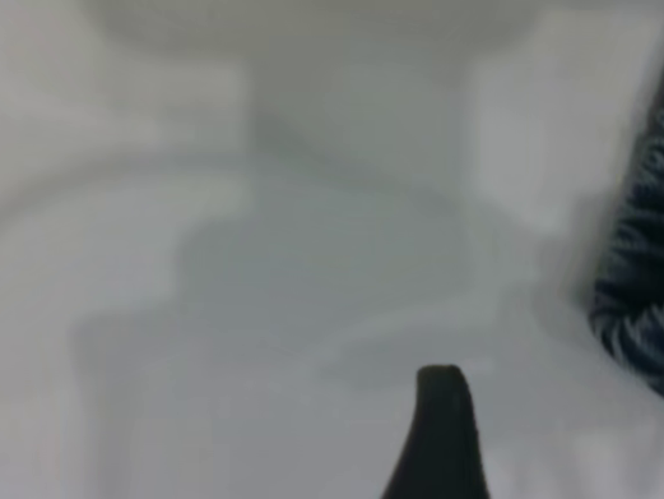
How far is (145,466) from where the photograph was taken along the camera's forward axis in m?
0.167

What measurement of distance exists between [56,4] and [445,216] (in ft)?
0.292

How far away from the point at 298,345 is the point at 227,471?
0.031 m

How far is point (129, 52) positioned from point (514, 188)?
0.279ft

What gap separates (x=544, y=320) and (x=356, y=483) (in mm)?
55

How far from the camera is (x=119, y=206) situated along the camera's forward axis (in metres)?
0.161

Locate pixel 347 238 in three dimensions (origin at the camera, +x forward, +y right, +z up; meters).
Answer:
(0.166, 0.003, 0.002)

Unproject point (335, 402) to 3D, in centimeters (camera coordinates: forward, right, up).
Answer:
(17.1, 0.1, -3.3)

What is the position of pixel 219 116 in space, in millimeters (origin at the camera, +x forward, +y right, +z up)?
(162, -23, 27)

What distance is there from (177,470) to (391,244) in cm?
6.6

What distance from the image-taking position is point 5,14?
0.154m

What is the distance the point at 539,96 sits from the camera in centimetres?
16.7

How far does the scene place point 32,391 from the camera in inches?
6.42

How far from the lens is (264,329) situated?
16.8 cm

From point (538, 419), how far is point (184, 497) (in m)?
0.080

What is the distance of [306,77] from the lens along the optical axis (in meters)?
0.162

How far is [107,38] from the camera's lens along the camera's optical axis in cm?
15.8

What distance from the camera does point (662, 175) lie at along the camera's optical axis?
0.169m
